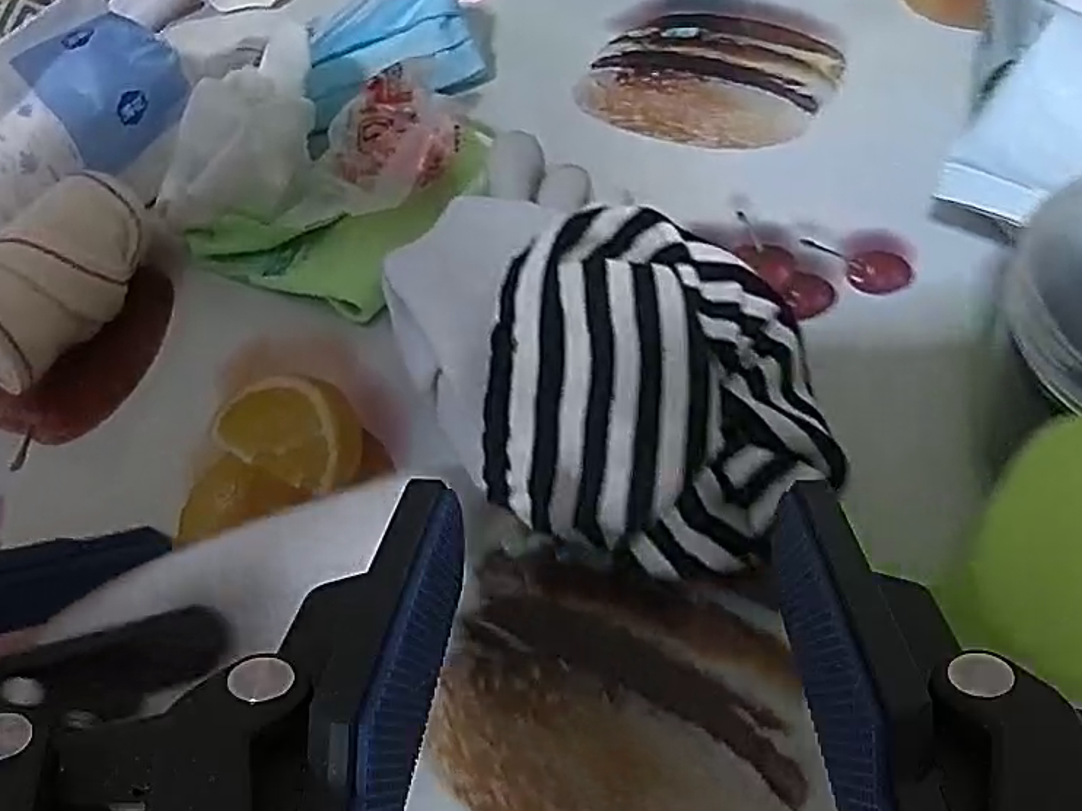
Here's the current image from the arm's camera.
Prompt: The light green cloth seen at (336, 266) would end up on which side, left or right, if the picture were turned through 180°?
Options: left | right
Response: right

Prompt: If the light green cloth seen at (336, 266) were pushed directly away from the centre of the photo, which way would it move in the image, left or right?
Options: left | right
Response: left

